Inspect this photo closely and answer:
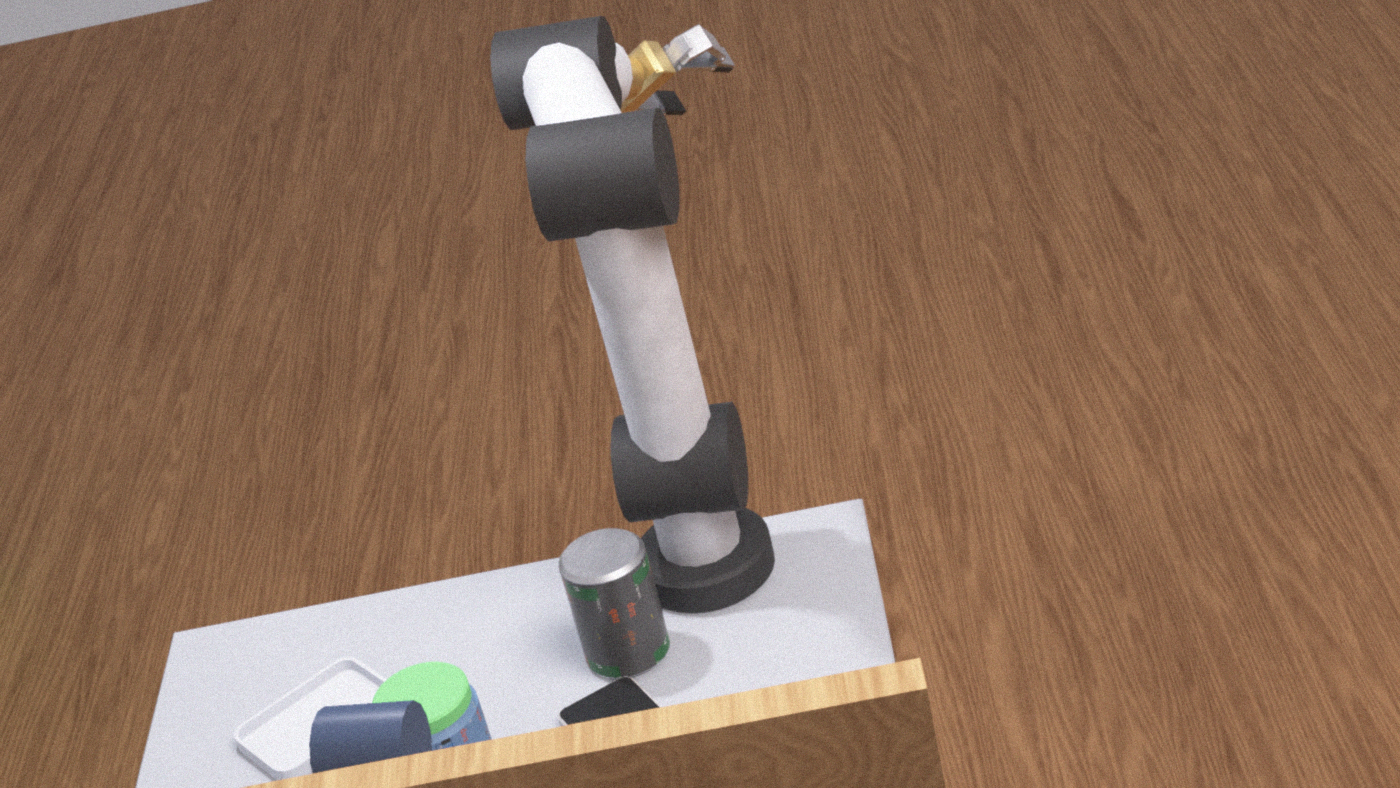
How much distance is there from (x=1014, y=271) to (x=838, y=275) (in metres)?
0.329

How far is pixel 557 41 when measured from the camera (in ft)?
6.551

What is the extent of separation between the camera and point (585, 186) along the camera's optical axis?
168.1cm

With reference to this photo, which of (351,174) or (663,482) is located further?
(351,174)

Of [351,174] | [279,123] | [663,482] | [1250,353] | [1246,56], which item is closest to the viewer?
[663,482]

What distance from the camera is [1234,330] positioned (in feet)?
11.847

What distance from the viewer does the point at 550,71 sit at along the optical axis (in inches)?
75.40

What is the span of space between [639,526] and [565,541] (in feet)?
0.397

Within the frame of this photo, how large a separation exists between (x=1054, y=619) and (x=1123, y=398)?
0.556m

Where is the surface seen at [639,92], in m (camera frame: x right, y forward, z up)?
(-0.059, 2.120, 0.293)

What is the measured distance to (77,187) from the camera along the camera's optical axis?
16.705ft

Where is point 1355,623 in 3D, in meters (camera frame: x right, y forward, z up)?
(0.886, 2.954, -0.310)

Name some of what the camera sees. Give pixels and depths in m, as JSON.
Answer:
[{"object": "can", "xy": [614, 603], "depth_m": 1.803}]

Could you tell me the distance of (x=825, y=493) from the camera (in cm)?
345.6

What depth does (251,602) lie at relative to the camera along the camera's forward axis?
138.72 inches

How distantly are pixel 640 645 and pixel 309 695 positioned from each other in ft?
1.011

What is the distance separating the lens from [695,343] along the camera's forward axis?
392.7cm

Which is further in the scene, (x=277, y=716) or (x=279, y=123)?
(x=279, y=123)
